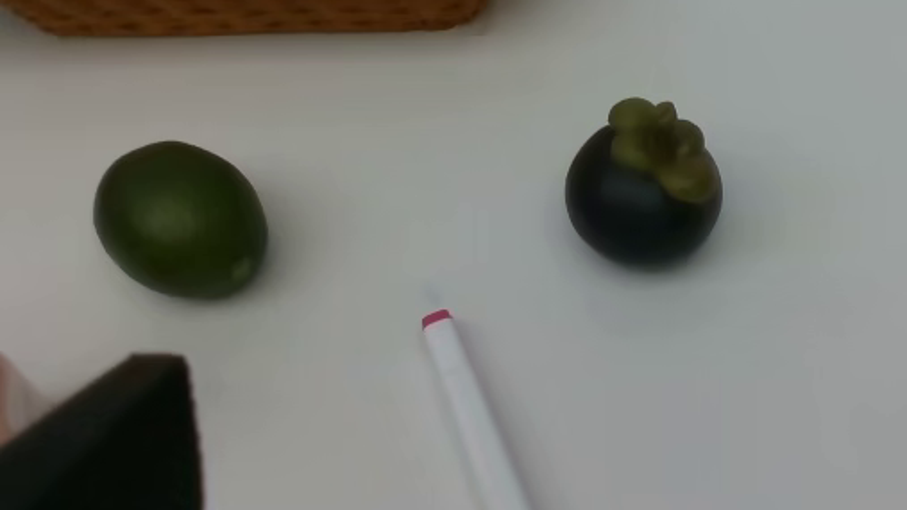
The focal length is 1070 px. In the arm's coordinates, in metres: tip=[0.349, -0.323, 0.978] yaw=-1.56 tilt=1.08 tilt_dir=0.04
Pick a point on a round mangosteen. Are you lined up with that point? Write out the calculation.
Round mangosteen: at (644, 195)
Going straight down, the gripper lands: below the picture
Gap right in the picture ≈ 0.012 m
Gap up in the picture ≈ 0.184 m
Picture right, in the arm's axes = (cos(yaw), sin(yaw)) = (cos(-1.56), sin(-1.56)) = (0.011, -1.000)
Picture up, in the arm's axes = (-sin(yaw), cos(yaw)) = (1.000, 0.011)
Move = gap right × picture right + gap up × picture up = 0.012 × (0.011, -1.000) + 0.184 × (1.000, 0.011) = (0.184, -0.010) m
Target = tip + move = (0.349, -0.323) + (0.184, -0.010) = (0.533, -0.333) m
Length of the move = √(0.184² + (-0.010)²) = 0.184 m
Lined up (within 0.02 m)? 0.184 ≥ 0.02, so no
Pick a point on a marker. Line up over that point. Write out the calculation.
Marker: at (480, 417)
Going straight down, the gripper lands: below the picture
Gap right in the picture ≈ -0.050 m
Gap up in the picture ≈ 0.113 m
Picture right, in the arm's axes = (cos(yaw), sin(yaw)) = (cos(-1.56), sin(-1.56)) = (0.011, -1.000)
Picture up, in the arm's axes = (-sin(yaw), cos(yaw)) = (1.000, 0.011)
Move = gap right × picture right + gap up × picture up = -0.050 × (0.011, -1.000) + 0.113 × (1.000, 0.011) = (0.112, 0.051) m
Target = tip + move = (0.349, -0.323) + (0.112, 0.051) = (0.461, -0.272) m
Length of the move = √(0.112² + 0.051²) = 0.123 m
Lined up already (within 0.02 m)? 0.123 ≥ 0.02, so no
